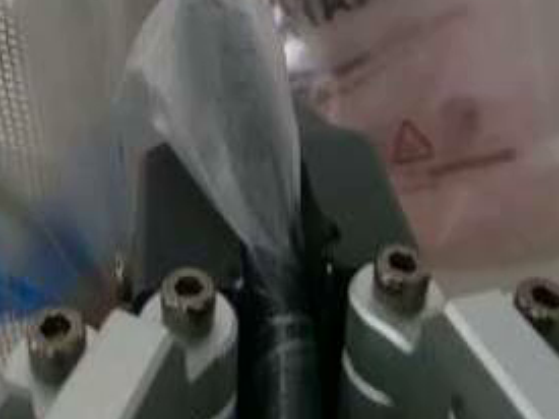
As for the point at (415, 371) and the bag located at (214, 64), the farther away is the bag located at (214, 64).
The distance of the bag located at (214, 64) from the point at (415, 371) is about 5.1 cm.
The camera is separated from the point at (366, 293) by 9.9 cm.
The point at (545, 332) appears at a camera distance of 9.4 cm.
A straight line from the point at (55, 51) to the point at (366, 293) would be 10.0 cm long.
